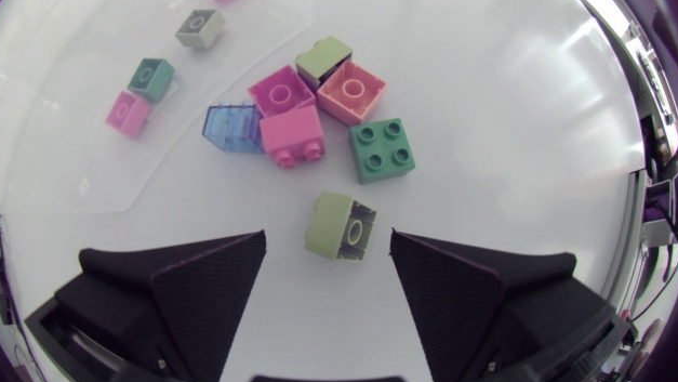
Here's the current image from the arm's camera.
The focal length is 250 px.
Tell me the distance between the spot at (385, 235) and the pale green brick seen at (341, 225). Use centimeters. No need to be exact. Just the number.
4
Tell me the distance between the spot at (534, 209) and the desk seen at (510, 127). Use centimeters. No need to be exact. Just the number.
7
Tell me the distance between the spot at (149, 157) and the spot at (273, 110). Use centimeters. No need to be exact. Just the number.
11
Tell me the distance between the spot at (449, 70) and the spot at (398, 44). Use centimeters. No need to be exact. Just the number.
5
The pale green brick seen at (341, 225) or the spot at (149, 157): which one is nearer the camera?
pale green brick seen at (341, 225)
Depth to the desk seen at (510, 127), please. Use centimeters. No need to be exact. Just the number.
16
